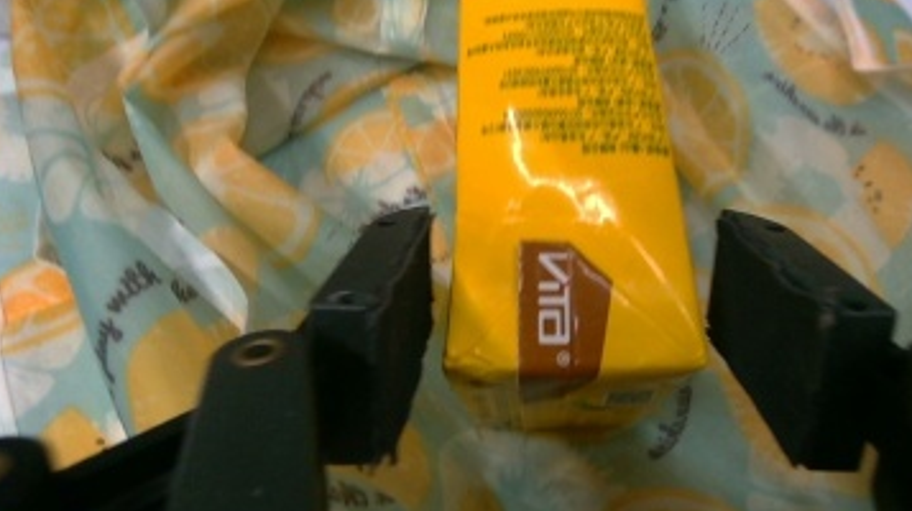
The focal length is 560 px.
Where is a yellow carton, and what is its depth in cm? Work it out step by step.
Location: (565, 169)
Edges: (458, 173), (675, 173)
Apparent span = 675 − 458 = 217 px
Real span ≈ 3.8 cm
Distance = focal length × real span / apparent span = 560 × 3.8 / 217 = 9.8 cm
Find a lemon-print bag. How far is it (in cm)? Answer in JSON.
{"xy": [208, 131], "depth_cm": 13.5}
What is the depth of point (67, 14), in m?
0.14
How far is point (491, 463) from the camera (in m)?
0.13
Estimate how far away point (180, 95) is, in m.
0.14
